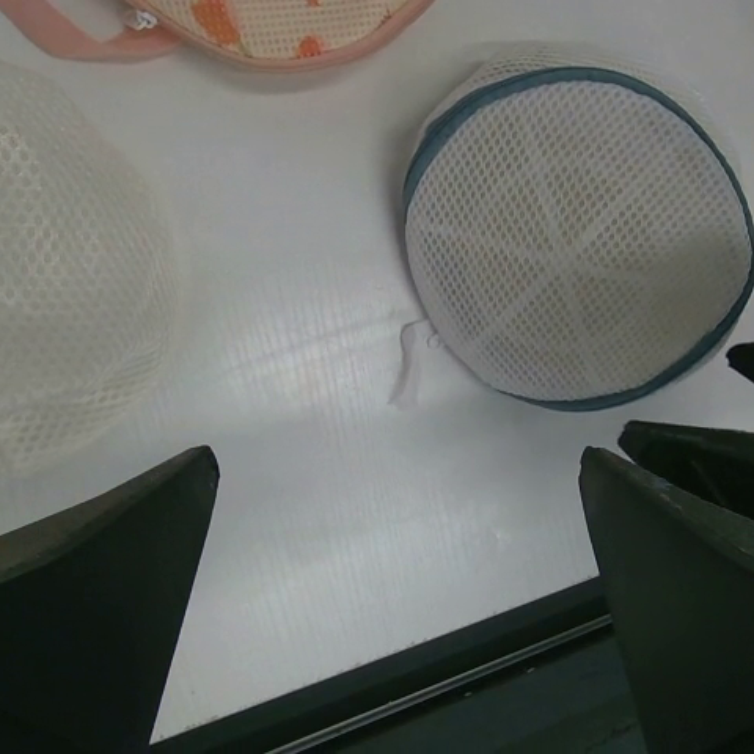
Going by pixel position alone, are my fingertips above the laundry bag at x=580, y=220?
No.
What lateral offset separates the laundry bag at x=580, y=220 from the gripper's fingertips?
Right by 8.2 cm.
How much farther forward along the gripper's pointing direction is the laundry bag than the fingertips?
Approximately 15.5 cm.
